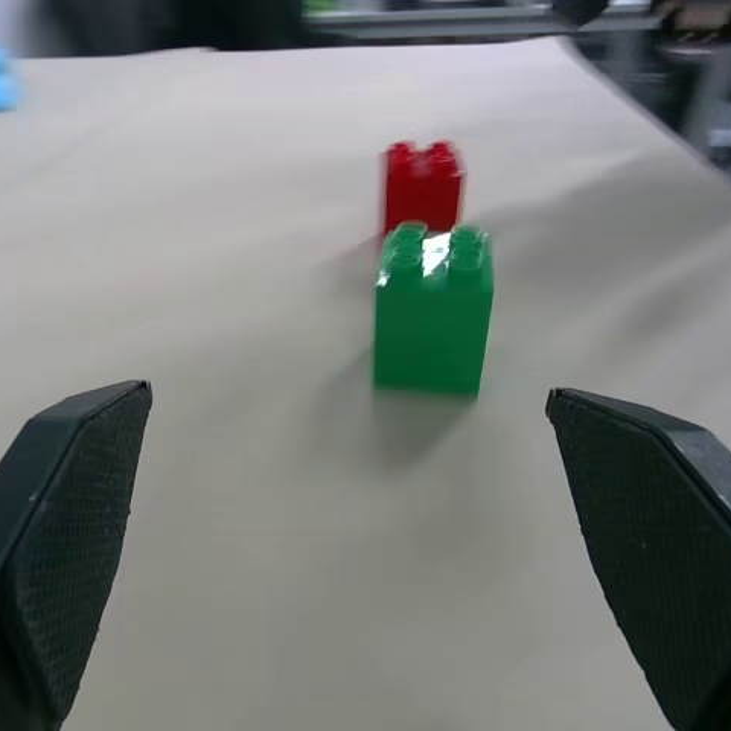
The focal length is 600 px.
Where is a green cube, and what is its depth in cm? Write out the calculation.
Location: (436, 277)
Edge pixels: (376, 303), (488, 312)
Size in the image = √((488 − 376)² + (312 − 303)²) = 112 px
Physical size ≈ 3.2 cm
Depth = focal length × physical size / size in the image = 600 × 3.2 / 112 = 17.1 cm
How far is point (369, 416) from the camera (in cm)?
17.6
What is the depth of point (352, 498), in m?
0.15
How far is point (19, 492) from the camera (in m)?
0.06
